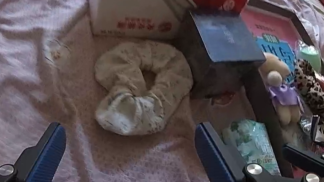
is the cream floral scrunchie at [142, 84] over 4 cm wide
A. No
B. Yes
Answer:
B.
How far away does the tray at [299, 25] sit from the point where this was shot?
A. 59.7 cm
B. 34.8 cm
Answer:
B.
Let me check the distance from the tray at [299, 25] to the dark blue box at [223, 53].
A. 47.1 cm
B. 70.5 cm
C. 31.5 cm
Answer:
C.
